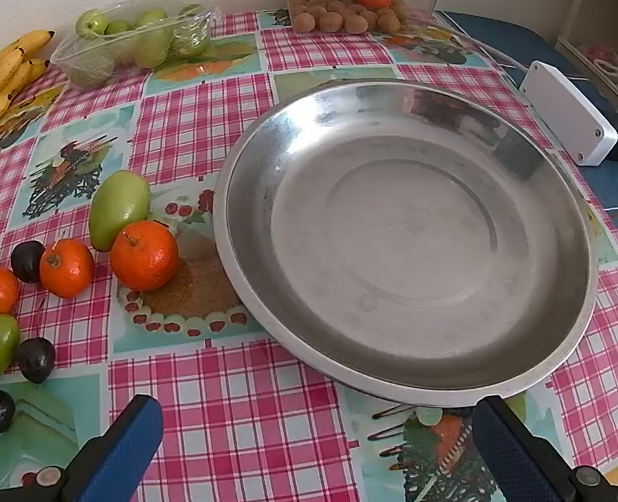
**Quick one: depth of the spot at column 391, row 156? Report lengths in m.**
roughly 0.256 m

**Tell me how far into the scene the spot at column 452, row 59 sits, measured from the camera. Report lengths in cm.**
roughly 34.1 cm

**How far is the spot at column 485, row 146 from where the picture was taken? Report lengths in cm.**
roughly 25.1 cm

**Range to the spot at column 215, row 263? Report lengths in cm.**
roughly 21.1 cm

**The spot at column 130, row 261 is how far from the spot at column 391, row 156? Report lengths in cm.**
roughly 18.7 cm

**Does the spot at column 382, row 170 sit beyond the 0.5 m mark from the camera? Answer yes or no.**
no

